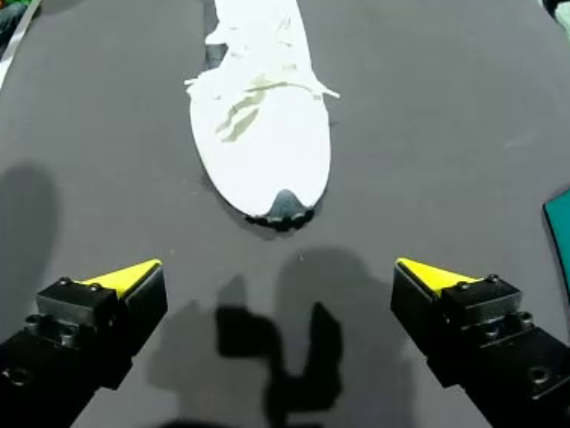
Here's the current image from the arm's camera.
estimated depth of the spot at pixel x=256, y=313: 228 millimetres
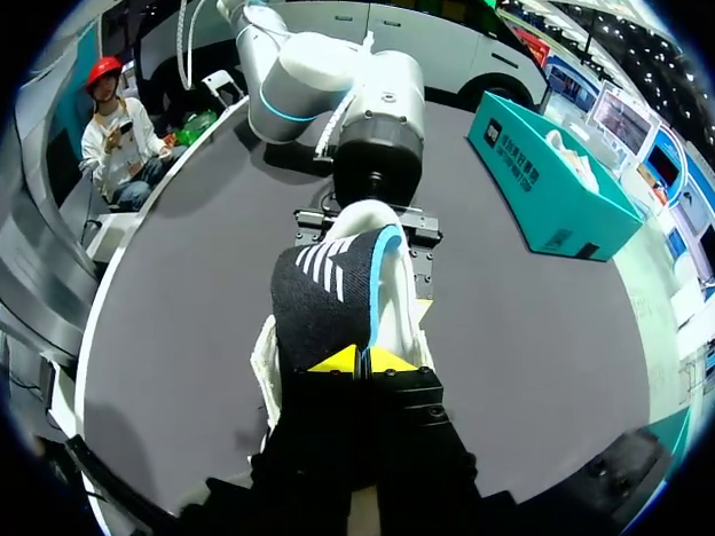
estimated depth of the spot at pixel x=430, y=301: 187 millimetres
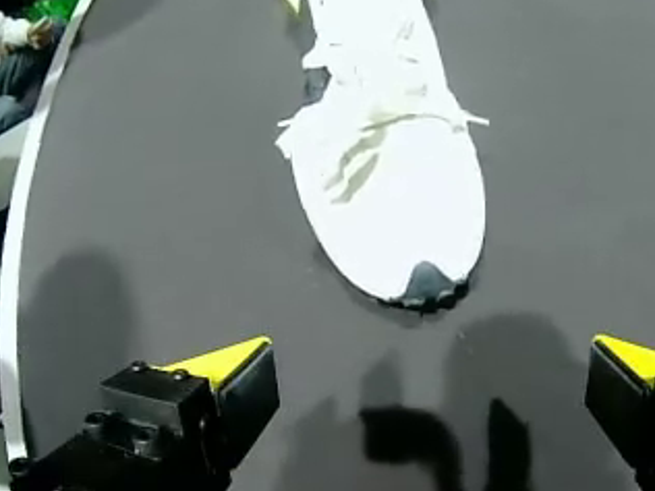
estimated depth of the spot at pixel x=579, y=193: 245 millimetres
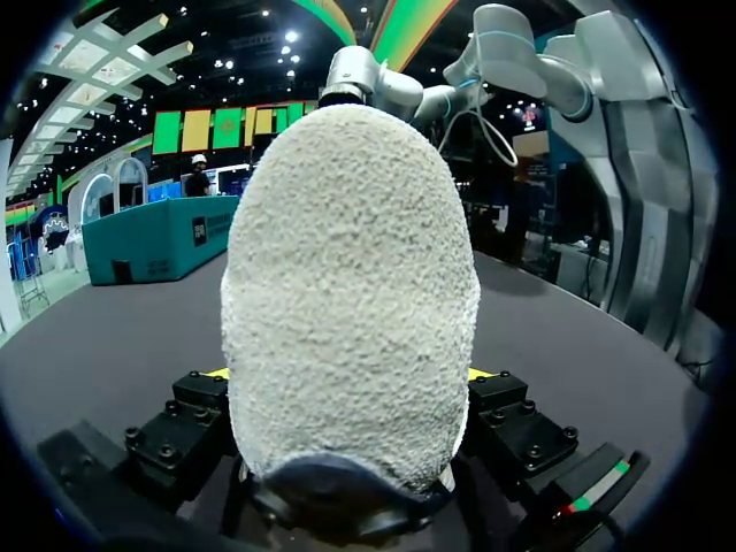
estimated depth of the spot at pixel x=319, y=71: 3838 millimetres
